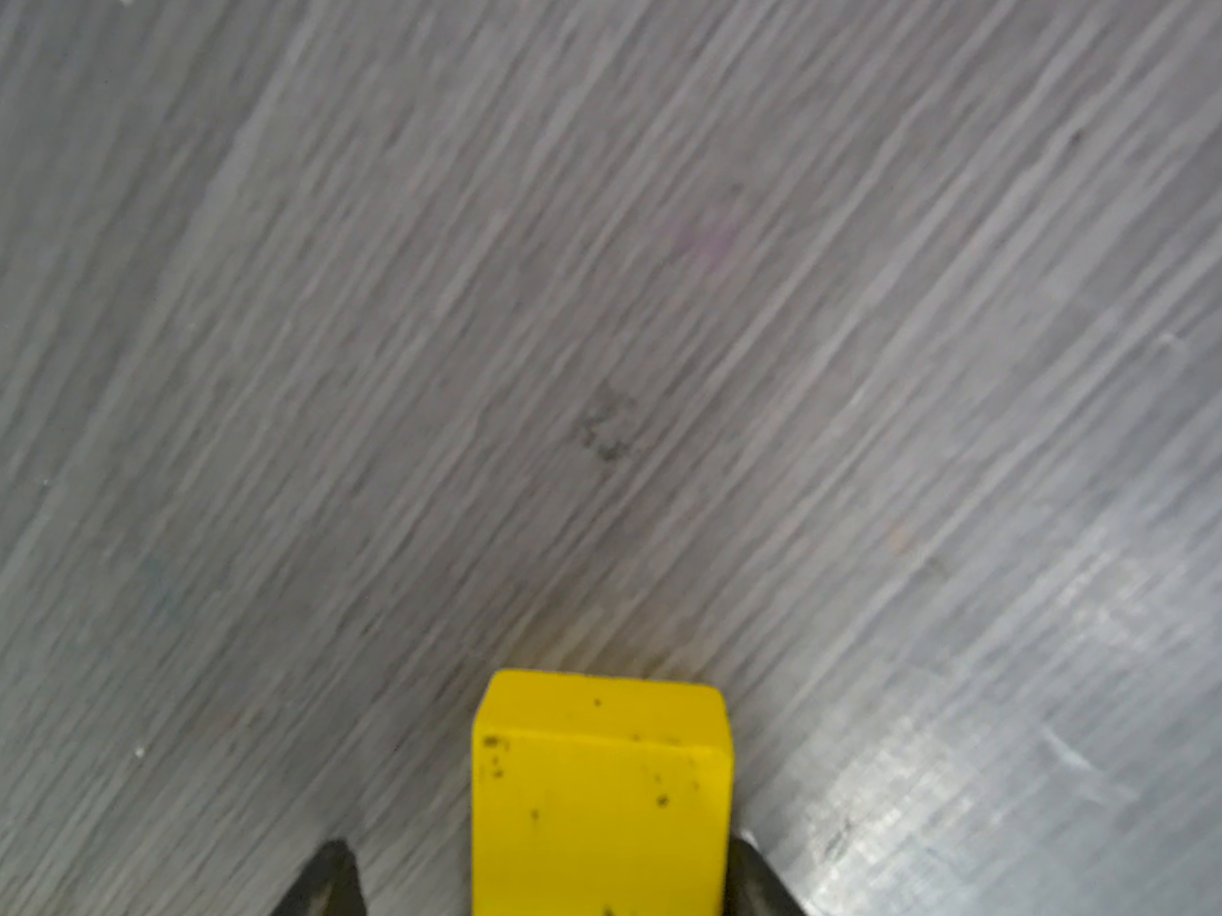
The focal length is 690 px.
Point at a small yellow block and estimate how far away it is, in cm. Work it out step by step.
Location: (601, 758)
Endpoints: (472, 881), (722, 881)
Size in the image = 722 - 472 = 250 px
Physical size ≈ 2.9 cm
Depth = focal length × physical size / size in the image = 690 × 2.9 / 250 = 8.0 cm
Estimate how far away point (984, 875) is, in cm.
9.1
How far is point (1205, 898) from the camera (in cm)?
8.8
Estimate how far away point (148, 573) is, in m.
0.10
